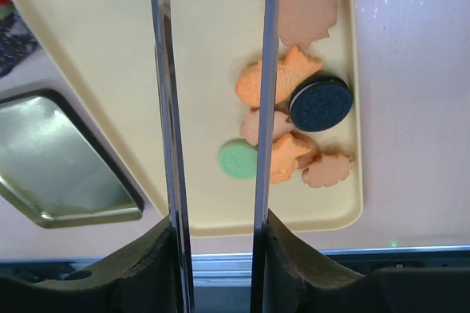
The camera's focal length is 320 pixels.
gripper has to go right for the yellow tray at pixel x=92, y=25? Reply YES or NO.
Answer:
NO.
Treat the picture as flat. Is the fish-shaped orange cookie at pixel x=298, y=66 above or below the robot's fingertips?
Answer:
Above.
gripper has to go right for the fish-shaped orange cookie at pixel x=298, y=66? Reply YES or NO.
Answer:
YES.
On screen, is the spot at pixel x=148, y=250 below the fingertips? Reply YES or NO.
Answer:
YES.
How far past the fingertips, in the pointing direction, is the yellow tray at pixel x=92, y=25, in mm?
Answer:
About 151 millimeters.
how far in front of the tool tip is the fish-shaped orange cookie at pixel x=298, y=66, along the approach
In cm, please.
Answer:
About 11.9 centimeters.
